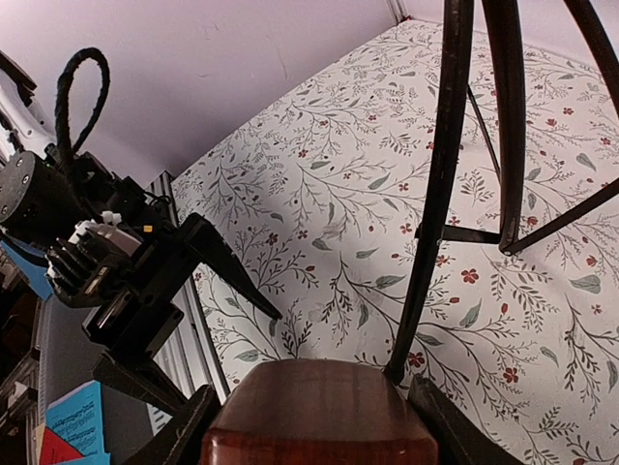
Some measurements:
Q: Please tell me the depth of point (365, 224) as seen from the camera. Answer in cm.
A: 38.8 centimetres
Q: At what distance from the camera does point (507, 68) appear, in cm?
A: 14.4 centimetres
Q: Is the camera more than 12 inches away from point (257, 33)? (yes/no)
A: yes
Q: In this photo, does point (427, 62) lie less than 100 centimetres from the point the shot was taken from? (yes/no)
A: yes
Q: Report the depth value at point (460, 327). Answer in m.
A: 0.270 metres
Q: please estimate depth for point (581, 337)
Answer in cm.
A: 20.9 centimetres
